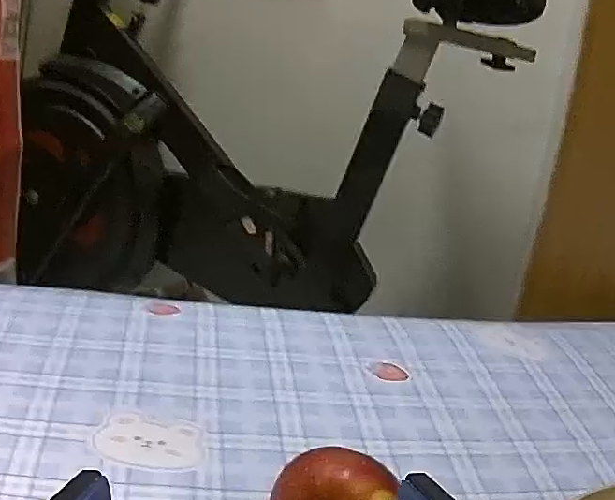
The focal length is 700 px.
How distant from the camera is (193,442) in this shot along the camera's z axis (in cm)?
35.8

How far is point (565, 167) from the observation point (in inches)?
27.41

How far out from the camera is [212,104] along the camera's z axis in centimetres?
141.9

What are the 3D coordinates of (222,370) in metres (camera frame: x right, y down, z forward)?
(-0.053, 0.075, 0.430)

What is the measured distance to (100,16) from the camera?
1.100 meters

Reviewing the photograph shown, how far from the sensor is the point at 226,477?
337mm

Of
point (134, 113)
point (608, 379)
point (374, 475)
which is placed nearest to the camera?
point (374, 475)

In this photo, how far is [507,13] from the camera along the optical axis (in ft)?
2.905

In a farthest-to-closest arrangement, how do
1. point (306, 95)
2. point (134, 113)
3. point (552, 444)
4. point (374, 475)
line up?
point (306, 95) → point (134, 113) → point (552, 444) → point (374, 475)

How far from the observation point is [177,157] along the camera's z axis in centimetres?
117.0

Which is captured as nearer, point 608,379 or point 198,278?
point 608,379

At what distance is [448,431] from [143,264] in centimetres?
89.6

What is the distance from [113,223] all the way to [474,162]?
0.657m

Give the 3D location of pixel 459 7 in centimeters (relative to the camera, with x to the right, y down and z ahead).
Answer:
(20.7, -33.1, 89.1)

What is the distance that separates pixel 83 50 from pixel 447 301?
0.820 m

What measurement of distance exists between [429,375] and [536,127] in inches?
33.61

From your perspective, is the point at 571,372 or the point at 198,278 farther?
the point at 198,278

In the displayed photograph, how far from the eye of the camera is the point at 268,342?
474mm

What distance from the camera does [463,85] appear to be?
1.229 metres

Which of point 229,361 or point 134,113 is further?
point 134,113

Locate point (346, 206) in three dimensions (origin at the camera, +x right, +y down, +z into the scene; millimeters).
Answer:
(62, -68, 1090)

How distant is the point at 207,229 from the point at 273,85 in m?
0.381

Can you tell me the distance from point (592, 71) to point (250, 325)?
18.25 inches
